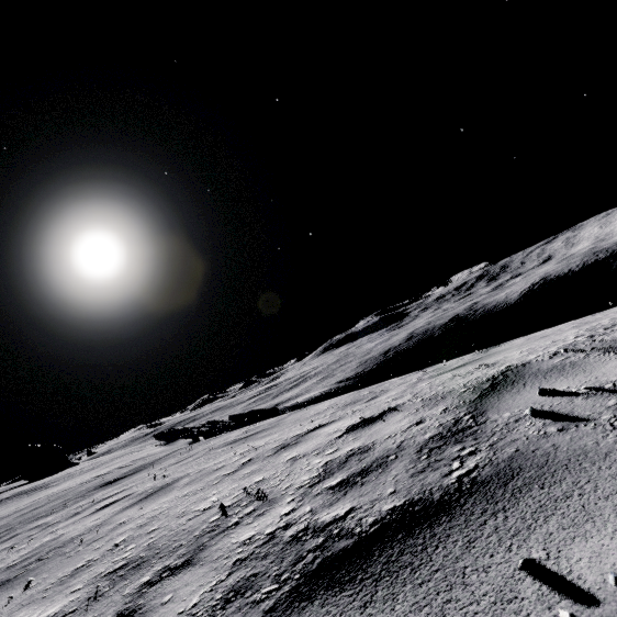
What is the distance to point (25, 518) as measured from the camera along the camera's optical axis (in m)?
8.39

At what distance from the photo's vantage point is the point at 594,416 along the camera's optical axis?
1.51m

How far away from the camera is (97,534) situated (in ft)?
11.3

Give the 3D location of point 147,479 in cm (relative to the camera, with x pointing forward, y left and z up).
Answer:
(606, 278, -299)

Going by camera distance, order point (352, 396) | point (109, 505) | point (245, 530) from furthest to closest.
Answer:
point (352, 396) > point (109, 505) > point (245, 530)

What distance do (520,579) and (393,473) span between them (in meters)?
0.99

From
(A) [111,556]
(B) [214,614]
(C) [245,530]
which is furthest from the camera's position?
(A) [111,556]

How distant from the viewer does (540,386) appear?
6.47 ft

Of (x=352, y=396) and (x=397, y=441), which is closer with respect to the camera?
(x=397, y=441)

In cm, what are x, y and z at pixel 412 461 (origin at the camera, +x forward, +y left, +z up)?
(188, -57, -84)

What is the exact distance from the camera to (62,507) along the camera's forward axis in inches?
295

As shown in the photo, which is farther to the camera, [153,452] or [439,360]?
[439,360]

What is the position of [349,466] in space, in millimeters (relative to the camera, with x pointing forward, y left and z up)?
(2246, -270, -1033)

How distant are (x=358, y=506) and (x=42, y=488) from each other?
3063 centimetres

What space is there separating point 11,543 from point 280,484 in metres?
5.59

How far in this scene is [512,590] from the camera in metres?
0.85

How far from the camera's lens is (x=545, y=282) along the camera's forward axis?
79.0 metres

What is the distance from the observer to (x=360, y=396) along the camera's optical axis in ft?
20.5

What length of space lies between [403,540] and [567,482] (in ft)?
1.94

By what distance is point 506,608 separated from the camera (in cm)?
80

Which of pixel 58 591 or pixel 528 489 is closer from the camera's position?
pixel 528 489

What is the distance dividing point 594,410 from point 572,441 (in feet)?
1.01

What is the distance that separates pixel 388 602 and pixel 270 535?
93cm
